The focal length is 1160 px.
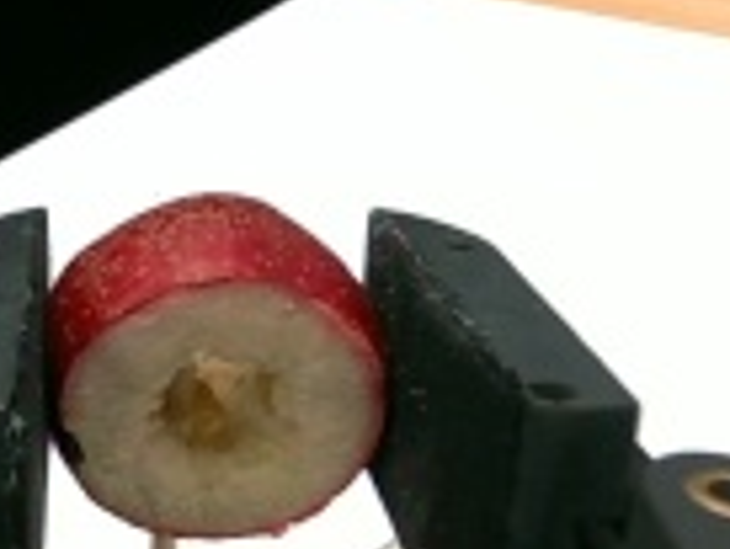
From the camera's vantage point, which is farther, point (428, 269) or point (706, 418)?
point (706, 418)

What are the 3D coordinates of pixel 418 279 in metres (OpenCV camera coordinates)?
(0.004, 0.000, 0.097)

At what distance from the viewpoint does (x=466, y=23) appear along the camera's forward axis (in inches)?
22.23

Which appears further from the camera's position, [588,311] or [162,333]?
[588,311]

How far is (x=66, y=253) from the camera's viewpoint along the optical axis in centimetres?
46.1

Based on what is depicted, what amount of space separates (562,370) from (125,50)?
1.439 meters

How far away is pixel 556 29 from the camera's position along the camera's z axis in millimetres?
541

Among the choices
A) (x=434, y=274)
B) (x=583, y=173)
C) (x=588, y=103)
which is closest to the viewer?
(x=434, y=274)

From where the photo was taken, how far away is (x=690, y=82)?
478 millimetres

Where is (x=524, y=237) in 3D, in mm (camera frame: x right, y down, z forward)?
(51, -13, 414)

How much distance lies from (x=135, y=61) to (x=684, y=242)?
1172 mm

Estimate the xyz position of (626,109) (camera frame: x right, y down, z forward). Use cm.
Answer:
(9.5, -6.3, 47.0)

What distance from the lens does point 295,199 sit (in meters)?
0.462

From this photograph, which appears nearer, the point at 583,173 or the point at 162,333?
the point at 162,333

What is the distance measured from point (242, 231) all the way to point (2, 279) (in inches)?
0.92

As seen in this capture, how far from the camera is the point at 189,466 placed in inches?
4.18

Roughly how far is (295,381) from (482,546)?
2.4cm

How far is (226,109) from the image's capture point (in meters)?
0.543

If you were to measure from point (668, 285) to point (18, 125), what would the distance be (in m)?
1.149

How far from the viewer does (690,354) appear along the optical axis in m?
0.352

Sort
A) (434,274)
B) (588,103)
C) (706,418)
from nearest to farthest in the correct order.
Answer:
(434,274)
(706,418)
(588,103)

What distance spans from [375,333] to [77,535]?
0.250 m

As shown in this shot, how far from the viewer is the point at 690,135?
0.447 m
